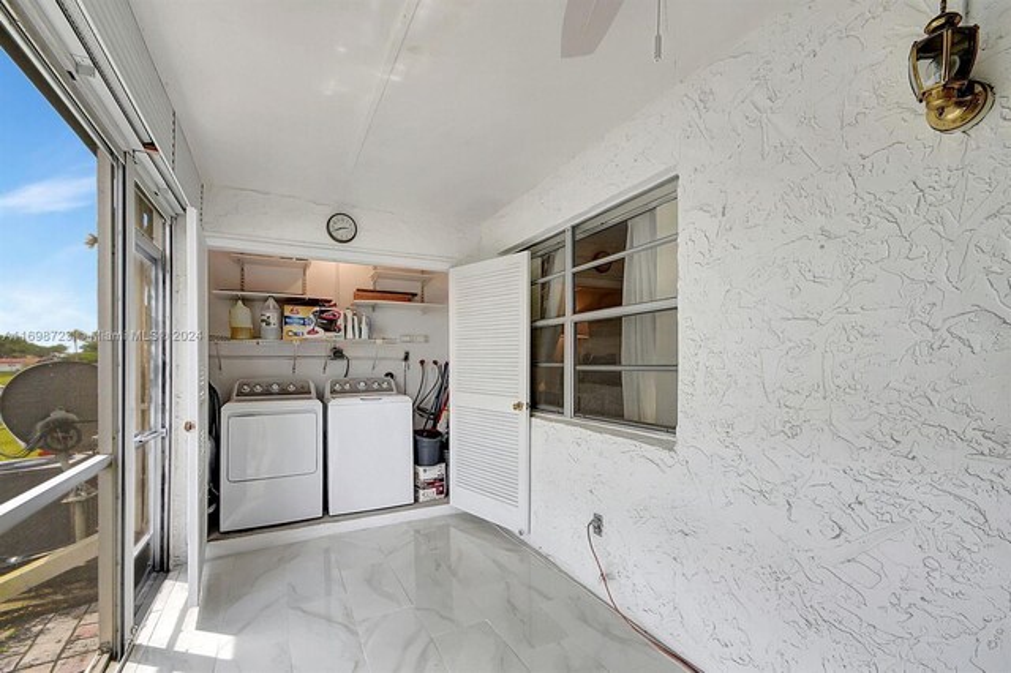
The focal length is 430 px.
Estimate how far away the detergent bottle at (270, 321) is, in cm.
358.4
